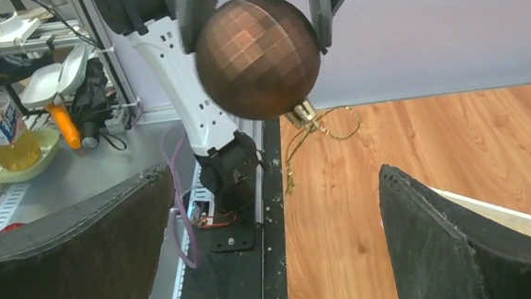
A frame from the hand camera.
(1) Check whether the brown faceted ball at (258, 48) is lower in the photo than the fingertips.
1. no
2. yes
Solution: 1
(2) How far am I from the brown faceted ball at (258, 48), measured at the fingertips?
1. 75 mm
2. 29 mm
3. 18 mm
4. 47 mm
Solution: 4
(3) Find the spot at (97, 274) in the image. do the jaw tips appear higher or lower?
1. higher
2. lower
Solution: 1
